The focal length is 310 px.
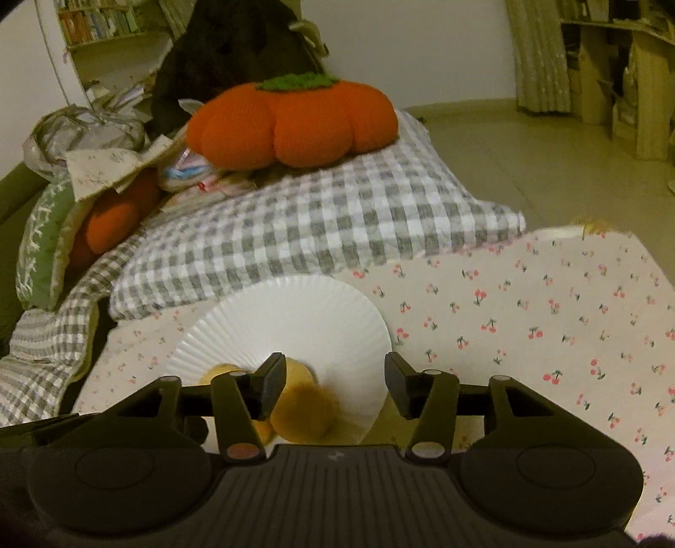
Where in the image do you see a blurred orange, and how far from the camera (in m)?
(302, 415), 0.191 m

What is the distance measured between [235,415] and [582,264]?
0.344 metres

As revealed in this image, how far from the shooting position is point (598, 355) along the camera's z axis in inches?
7.38

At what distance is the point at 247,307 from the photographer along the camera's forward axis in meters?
0.305

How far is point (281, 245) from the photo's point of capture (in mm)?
359

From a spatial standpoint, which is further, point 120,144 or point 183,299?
point 120,144

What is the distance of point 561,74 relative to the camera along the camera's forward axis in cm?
119.6

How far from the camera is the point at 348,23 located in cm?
147.4

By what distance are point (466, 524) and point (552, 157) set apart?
1.629 m

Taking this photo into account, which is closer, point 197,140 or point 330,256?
point 330,256

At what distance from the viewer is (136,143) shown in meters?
0.762

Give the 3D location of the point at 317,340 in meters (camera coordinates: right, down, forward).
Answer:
(-0.016, 0.048, 0.274)

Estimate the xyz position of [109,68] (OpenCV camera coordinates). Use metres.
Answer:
(-1.287, -1.247, 1.096)

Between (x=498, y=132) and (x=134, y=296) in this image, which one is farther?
(x=498, y=132)

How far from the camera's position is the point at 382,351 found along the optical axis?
0.715 ft

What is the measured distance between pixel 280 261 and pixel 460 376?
9.18 inches

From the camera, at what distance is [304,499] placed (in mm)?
43

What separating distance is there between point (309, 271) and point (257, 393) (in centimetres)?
27.0
